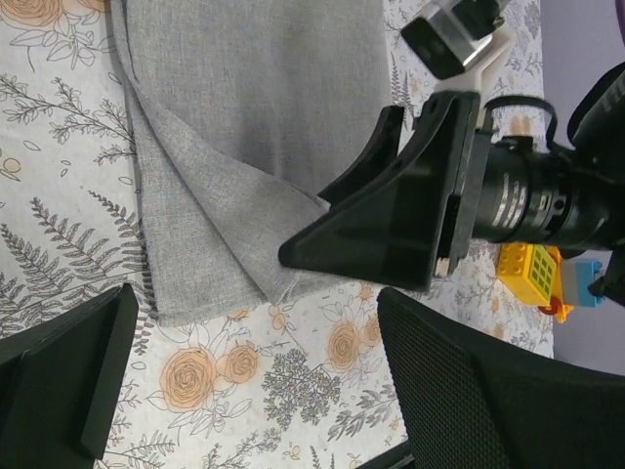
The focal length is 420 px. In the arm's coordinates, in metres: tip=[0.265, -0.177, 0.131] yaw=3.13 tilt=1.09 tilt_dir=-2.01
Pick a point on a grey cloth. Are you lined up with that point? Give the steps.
Grey cloth: pixel (256, 73)
Going straight down, the gripper lands at: (127, 281)
Offset right in the picture ≈ 0.090 m
Offset up in the picture ≈ 0.149 m
Picture right, in the arm's axes = (cos(yaw), sin(yaw)) = (cos(3.13), sin(3.13)) = (-1.000, 0.012)
Picture up, in the arm's axes = (-sin(yaw), cos(yaw)) = (-0.012, -1.000)
Move = offset right · picture right + offset up · picture up = 0.090 · (-1.000, 0.012) + 0.149 · (-0.012, -1.000) = (-0.092, -0.148) m
Target = tip + move = (0.265, -0.177) + (-0.092, -0.148) = (0.173, -0.325) m
Distance to move = √((-0.092)² + (-0.148)²) = 0.174 m
Lined up (within 0.02 m)? 0.174 ≥ 0.02, so no
